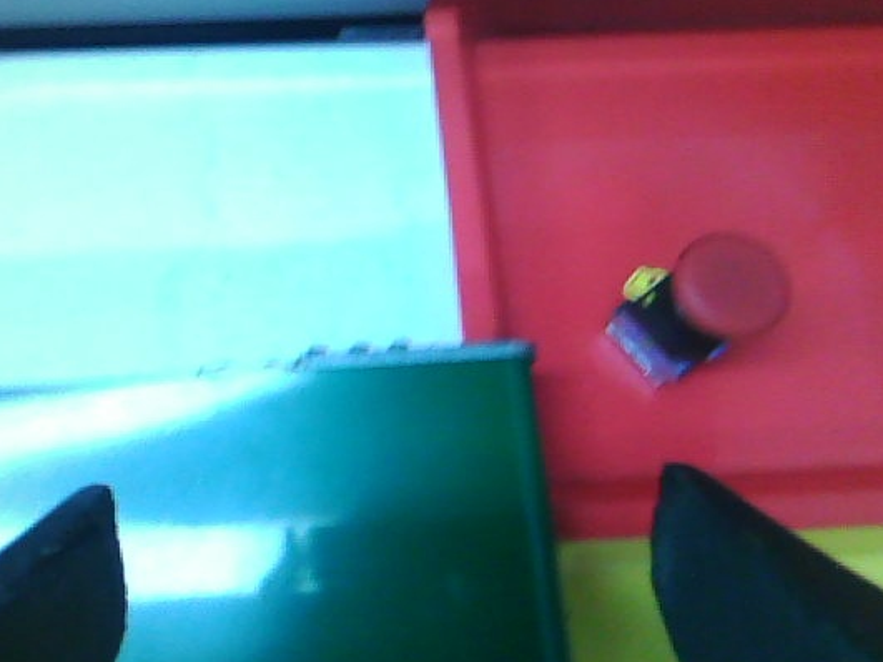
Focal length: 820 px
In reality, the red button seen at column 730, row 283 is 3.7 centimetres wide.
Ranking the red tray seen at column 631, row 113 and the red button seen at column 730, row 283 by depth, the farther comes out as the red tray.
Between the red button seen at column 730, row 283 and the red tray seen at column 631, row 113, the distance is 13.3 centimetres.
